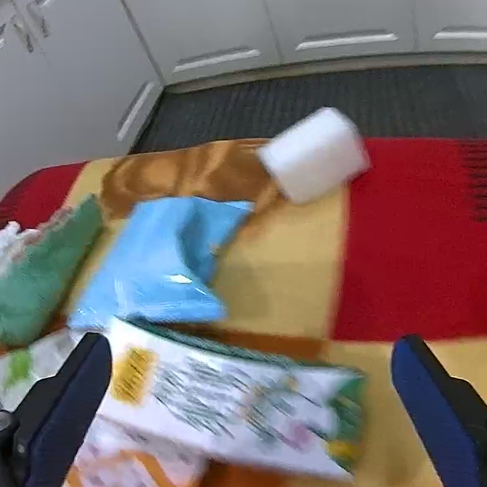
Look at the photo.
If this photo were flipped upside down, would the white foam block at x=315, y=155 appear below the blue packet at x=154, y=274? yes
In the camera view, does sliding the white foam block at x=315, y=155 away from the blue packet at x=154, y=274 mean moving it left or right? right
If you spun the picture half a turn, which of the white foam block at x=315, y=155 or the blue packet at x=154, y=274 would sit higher in the frame? the blue packet
From the camera's angle, does the white foam block at x=315, y=155 head right if it's pushed away from the blue packet at x=154, y=274? yes
